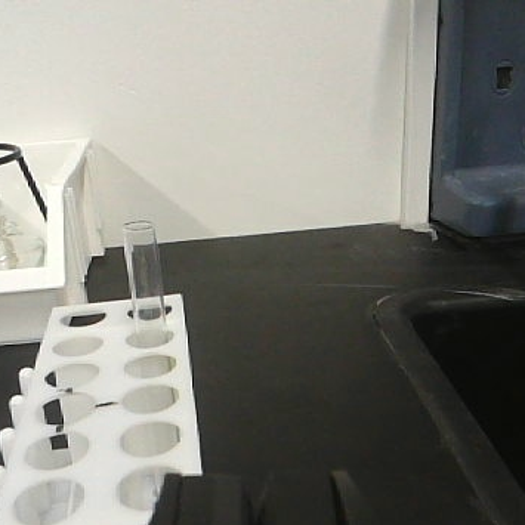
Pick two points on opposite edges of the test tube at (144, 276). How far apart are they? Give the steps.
Real size ≈ 5.9 cm
Opposite edges: (141, 220), (149, 346)
Size in the image = √((149 − 141)² + (346 − 220)²) = 126 px
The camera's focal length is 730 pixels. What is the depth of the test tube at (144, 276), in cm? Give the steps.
Depth = focal length × real size ÷ size in the image = 730 × 5.9 ÷ 126 = 34.2 cm
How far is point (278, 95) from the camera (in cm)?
71.0
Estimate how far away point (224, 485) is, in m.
0.105
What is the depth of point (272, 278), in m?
0.659
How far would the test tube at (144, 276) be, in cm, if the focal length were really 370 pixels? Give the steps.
Depth = focal length × real size ÷ size in the image = 370 × 5.9 ÷ 126 = 17.3 cm
